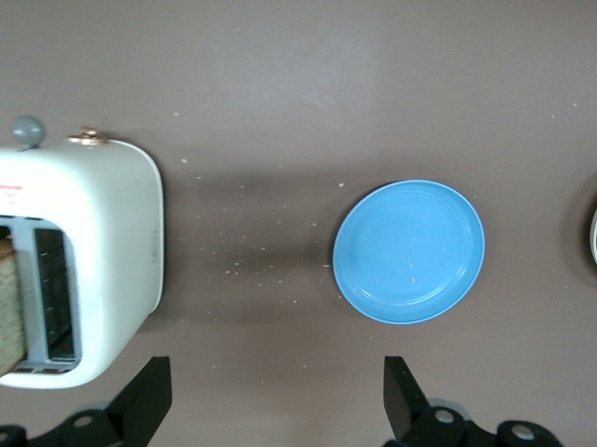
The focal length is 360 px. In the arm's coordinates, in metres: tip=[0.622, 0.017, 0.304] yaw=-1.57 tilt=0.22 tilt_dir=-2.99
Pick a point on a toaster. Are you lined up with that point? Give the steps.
Toaster: pixel (104, 242)
Going straight down, the gripper lands at: (284, 202)
Offset right in the picture ~ -0.154 m
Offset up in the picture ~ 0.005 m, after correcting for the viewing angle (in raw pixels, the point is below the landing spot)
Picture right, in the arm's axes = (cos(yaw), sin(yaw)) = (cos(-1.57), sin(-1.57)) = (0.001, -1.000)
Picture up, in the arm's axes = (-sin(yaw), cos(yaw)) = (1.000, 0.001)
Move = offset right * picture right + offset up * picture up = -0.154 * (0.001, -1.000) + 0.005 * (1.000, 0.001) = (0.005, 0.154) m
New position = tip + move = (0.622, 0.017) + (0.005, 0.154) = (0.627, 0.171) m
Distance to move = sqrt(0.005**2 + 0.154**2) = 0.154 m
Lined up (within 0.02 m)? 0.154 >= 0.02, so no
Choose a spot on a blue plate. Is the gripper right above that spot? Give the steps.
Blue plate: pixel (409, 252)
Going straight down, the gripper lands at: (284, 202)
Offset right in the picture ~ 0.165 m
Offset up in the picture ~ -0.072 m
Picture right, in the arm's axes = (cos(yaw), sin(yaw)) = (cos(-1.57), sin(-1.57)) = (0.001, -1.000)
Picture up, in the arm's axes = (-sin(yaw), cos(yaw)) = (1.000, 0.001)
Move = offset right * picture right + offset up * picture up = 0.165 * (0.001, -1.000) + (-0.072) * (1.000, 0.001) = (-0.072, -0.165) m
New position = tip + move = (0.622, 0.017) + (-0.072, -0.165) = (0.550, -0.148) m
Distance to move = sqrt((-0.072)**2 + (-0.165)**2) = 0.180 m
Lined up (within 0.02 m)? 0.180 >= 0.02, so no
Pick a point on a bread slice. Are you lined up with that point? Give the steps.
Bread slice: pixel (7, 298)
Going straight down, the gripper lands at: (284, 202)
Offset right in the picture ~ -0.231 m
Offset up in the picture ~ -0.035 m
Picture right, in the arm's axes = (cos(yaw), sin(yaw)) = (cos(-1.57), sin(-1.57)) = (0.001, -1.000)
Picture up, in the arm's axes = (-sin(yaw), cos(yaw)) = (1.000, 0.001)
Move = offset right * picture right + offset up * picture up = -0.231 * (0.001, -1.000) + (-0.035) * (1.000, 0.001) = (-0.035, 0.231) m
New position = tip + move = (0.622, 0.017) + (-0.035, 0.231) = (0.587, 0.248) m
Distance to move = sqrt((-0.035)**2 + 0.231**2) = 0.234 m
Lined up (within 0.02 m)? 0.234 >= 0.02, so no
